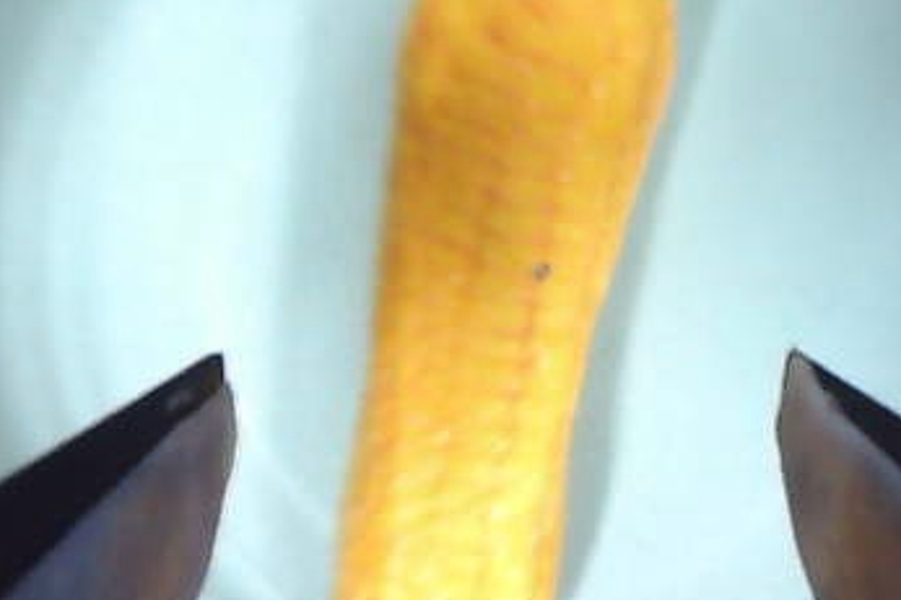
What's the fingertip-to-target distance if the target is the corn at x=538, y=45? approx. 4.6 centimetres
